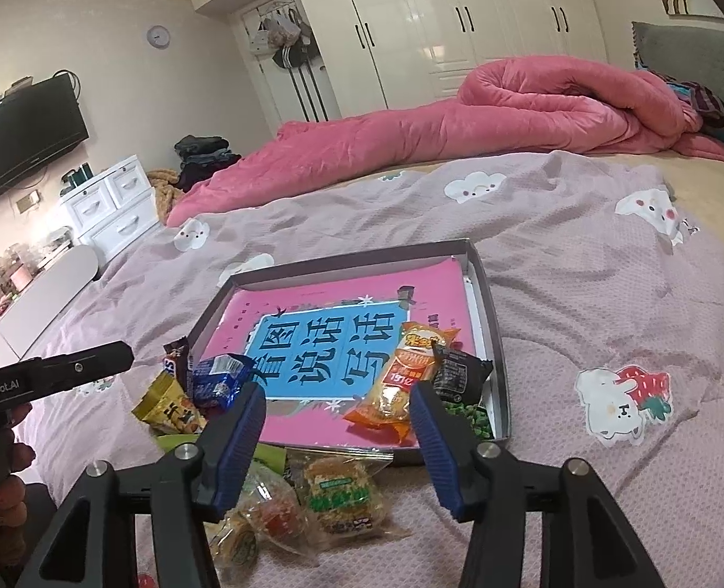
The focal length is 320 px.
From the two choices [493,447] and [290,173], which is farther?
[290,173]

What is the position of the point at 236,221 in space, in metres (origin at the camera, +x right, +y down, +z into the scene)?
(-0.238, -0.142, 0.574)

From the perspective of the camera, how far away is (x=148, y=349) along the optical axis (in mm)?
367

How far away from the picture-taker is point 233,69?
8.110 ft

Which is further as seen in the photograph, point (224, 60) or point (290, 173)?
point (224, 60)

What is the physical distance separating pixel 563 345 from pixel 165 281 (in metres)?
0.59

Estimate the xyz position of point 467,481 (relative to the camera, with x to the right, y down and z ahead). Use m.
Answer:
(0.027, 0.046, 0.067)

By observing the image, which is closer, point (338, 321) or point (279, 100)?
point (338, 321)

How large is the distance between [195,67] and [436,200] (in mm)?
2839

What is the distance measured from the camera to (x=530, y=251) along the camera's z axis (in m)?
0.30

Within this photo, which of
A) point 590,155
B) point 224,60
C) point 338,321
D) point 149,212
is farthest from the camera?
point 224,60

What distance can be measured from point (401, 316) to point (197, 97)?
2.83 m

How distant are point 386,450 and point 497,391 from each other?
0.287 ft

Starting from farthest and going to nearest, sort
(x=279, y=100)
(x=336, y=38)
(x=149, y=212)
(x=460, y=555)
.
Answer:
(x=279, y=100) > (x=336, y=38) > (x=149, y=212) > (x=460, y=555)

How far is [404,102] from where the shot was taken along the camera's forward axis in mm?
2240

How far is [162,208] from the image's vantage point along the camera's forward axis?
4.756 ft

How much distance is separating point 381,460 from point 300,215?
457 millimetres

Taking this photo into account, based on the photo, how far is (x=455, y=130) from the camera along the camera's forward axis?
64.6 cm

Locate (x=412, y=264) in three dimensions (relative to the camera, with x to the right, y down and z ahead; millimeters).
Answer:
(55, -32, 350)

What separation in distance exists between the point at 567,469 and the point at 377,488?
0.419ft

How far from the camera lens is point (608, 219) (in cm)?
30.0

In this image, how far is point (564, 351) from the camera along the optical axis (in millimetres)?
219

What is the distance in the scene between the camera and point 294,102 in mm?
2935
